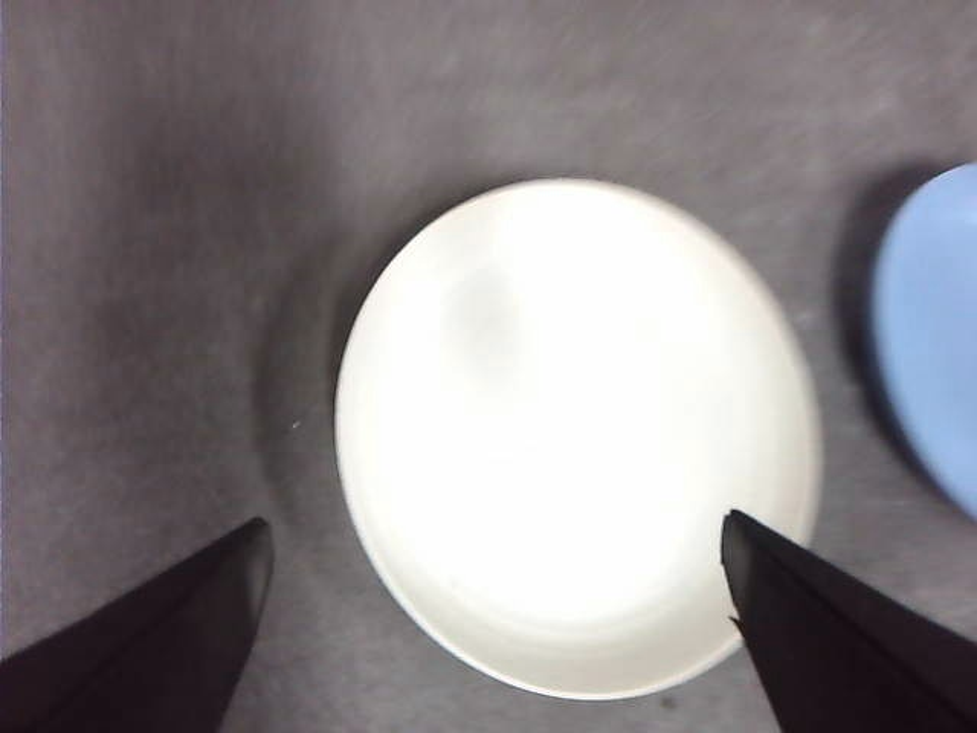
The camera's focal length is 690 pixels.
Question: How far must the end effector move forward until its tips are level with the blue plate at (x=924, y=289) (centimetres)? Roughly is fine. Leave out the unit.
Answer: 25

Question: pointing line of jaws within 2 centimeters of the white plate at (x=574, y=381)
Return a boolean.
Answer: false

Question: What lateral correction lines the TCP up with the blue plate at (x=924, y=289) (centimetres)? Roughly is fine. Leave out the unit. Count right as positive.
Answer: +22

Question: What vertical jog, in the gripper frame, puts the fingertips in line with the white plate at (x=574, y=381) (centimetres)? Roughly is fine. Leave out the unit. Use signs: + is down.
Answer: +4

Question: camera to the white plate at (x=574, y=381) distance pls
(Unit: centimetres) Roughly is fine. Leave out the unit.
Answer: 30

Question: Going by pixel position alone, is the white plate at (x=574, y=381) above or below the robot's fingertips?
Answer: above

